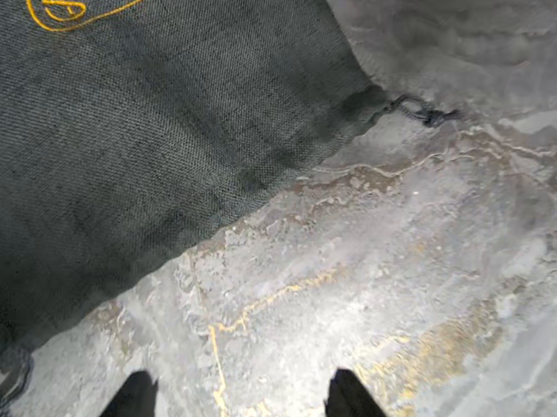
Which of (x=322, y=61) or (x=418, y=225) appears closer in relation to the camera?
(x=322, y=61)

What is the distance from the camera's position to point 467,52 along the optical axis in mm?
238

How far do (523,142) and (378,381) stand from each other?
6.42 inches

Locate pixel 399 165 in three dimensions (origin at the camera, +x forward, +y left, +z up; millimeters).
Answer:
(215, -65, 23)

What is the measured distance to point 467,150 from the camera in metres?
0.232

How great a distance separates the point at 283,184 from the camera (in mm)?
188

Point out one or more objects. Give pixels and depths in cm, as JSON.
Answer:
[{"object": "grey pouch", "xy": [62, 90], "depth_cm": 15.4}]

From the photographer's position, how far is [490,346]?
0.230 meters

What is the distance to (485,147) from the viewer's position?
0.238m

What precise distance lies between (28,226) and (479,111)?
0.805 ft

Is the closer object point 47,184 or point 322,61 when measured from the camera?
point 47,184

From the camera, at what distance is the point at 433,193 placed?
222 mm

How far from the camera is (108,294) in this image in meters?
0.158

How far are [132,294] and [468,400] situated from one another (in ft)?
0.602

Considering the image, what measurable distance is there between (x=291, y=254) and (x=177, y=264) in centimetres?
5.5

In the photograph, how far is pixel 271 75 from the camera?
0.619 feet

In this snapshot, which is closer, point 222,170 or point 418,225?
point 222,170

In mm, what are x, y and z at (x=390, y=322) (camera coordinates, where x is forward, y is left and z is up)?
(207, -56, -54)
